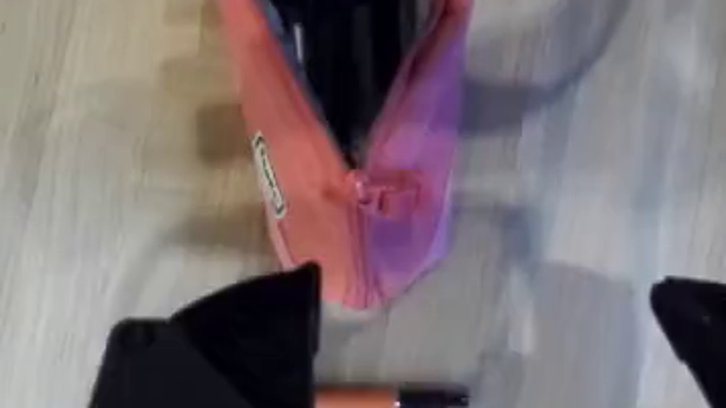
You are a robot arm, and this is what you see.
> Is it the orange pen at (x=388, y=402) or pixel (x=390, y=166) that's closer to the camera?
pixel (x=390, y=166)
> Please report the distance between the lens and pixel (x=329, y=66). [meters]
0.307 meters
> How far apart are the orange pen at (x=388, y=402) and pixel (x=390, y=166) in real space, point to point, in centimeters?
12.2 centimeters
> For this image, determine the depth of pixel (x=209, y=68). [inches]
14.6 inches
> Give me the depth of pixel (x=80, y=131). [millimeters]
365 millimeters
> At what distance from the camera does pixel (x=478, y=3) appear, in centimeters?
37.6 centimeters
